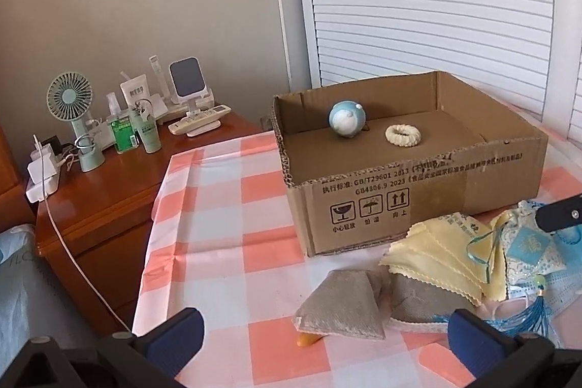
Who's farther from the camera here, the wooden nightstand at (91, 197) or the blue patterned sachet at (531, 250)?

wooden nightstand

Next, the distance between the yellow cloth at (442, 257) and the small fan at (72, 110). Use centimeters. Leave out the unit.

72.1

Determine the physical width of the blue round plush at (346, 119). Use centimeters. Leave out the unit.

4.7

